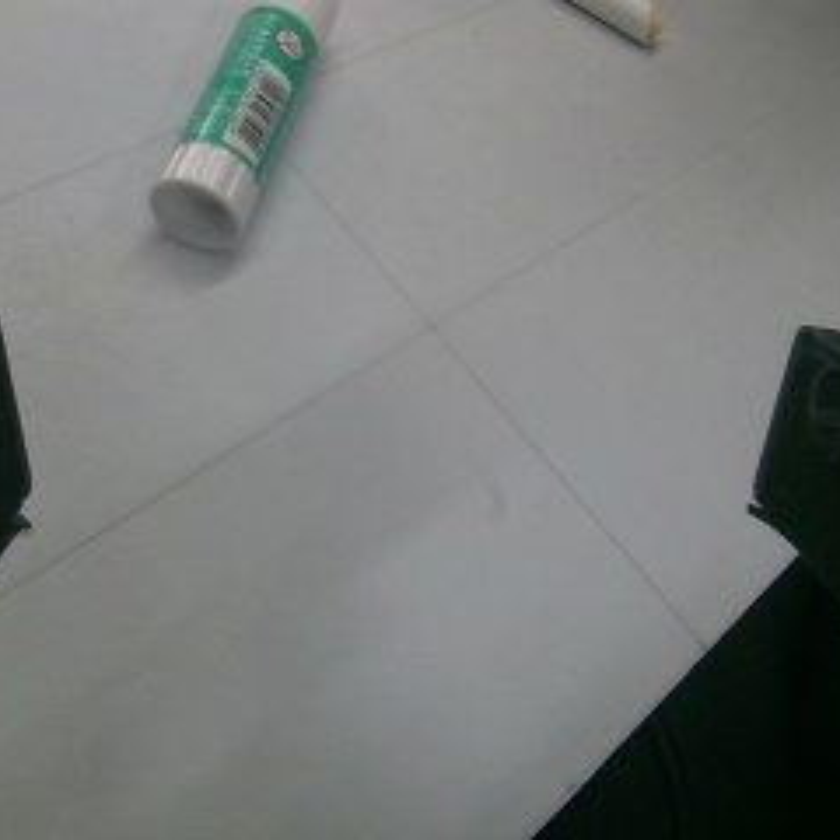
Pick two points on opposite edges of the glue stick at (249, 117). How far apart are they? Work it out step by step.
Actual size: about 2.2 cm
Edge pixels: (201, 97), (282, 131)
Apparent size = sqrt((282 - 201)^2 + (131 - 97)^2) = 88 px
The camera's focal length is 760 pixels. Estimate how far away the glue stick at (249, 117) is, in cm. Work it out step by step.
Depth = focal length * actual size / apparent size = 760 * 2.2 / 88 = 19.0 cm
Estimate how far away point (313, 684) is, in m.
0.165
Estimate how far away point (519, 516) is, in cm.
19.2
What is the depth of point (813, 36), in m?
0.305
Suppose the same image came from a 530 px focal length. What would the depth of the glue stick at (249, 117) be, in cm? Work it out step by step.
Depth = focal length * actual size / apparent size = 530 * 2.2 / 88 = 13.2 cm
